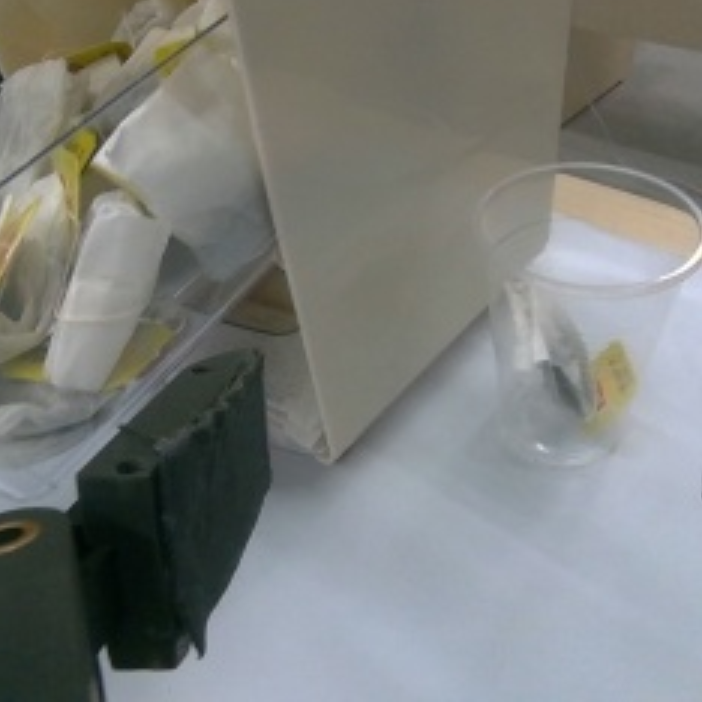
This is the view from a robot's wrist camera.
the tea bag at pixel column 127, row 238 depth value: 13.7 cm
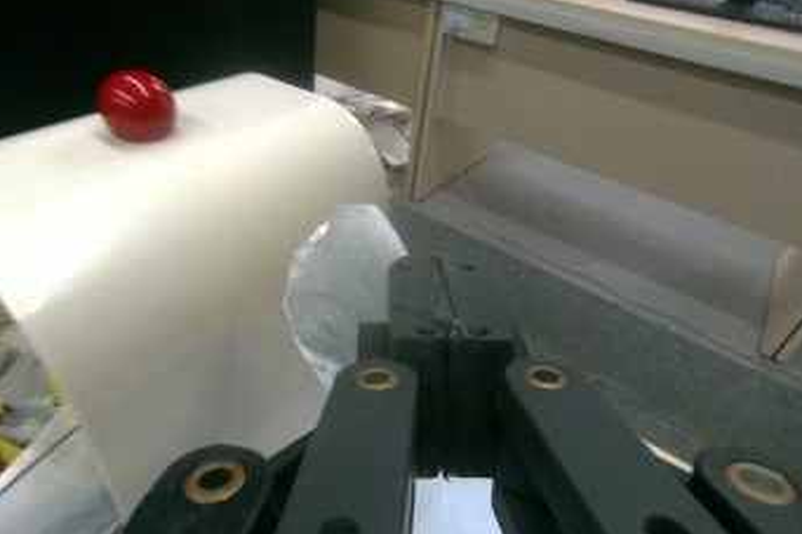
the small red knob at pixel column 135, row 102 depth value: 17.8 cm
